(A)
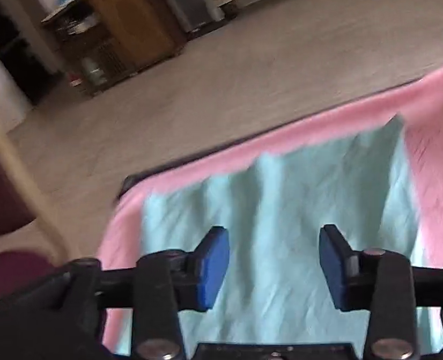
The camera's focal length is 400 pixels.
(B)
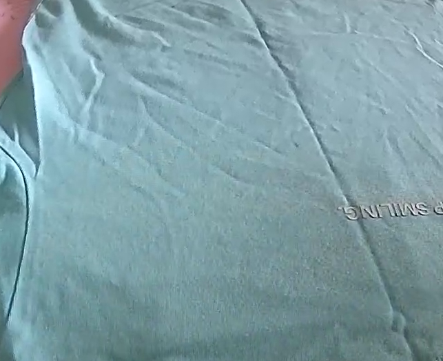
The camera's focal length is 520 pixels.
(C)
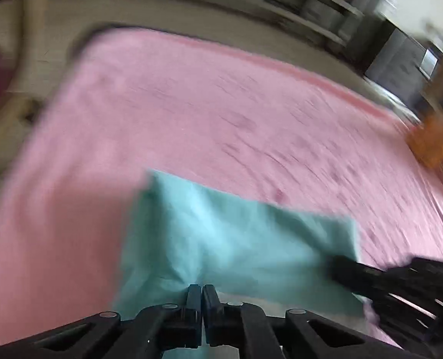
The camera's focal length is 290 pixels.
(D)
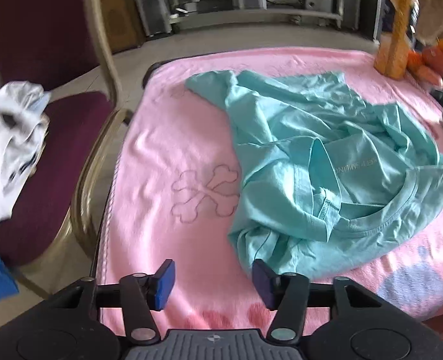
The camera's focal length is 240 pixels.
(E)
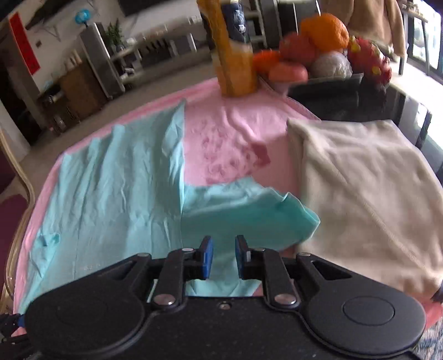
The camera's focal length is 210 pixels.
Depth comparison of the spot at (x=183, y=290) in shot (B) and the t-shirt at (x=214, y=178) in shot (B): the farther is the t-shirt at (x=214, y=178) in shot (B).
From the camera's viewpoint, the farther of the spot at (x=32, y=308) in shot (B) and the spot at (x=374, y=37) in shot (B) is the spot at (x=374, y=37) in shot (B).
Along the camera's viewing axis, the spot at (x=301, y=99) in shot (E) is 1.2 ft out.
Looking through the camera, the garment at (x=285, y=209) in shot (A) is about 1.5 ft away.
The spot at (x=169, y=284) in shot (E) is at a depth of 0.2 ft.
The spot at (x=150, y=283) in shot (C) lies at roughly 0.5 ft from the camera.
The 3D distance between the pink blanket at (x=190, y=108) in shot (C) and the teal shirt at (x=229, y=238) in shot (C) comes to 0.5 ft.
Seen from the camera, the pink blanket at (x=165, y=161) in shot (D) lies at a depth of 1.1 ft.
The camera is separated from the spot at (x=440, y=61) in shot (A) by 3.5 ft.
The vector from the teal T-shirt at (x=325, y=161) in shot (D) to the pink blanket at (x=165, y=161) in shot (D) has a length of 0.7 ft.
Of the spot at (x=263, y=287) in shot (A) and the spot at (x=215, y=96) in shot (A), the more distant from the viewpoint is the spot at (x=215, y=96) in shot (A).
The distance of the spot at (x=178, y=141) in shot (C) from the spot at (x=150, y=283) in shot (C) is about 0.5 ft.
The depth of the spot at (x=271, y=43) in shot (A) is 5.9 ft.
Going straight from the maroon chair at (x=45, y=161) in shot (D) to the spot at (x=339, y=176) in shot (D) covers 1.3 ft.
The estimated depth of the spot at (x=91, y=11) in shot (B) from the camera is 1.1 ft.
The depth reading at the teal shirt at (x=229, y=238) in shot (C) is 0.6 ft.
